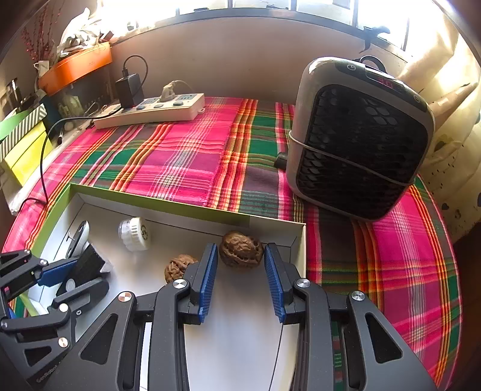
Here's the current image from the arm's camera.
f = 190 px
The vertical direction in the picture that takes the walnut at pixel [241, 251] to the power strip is up.
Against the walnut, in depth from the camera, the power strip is farther.
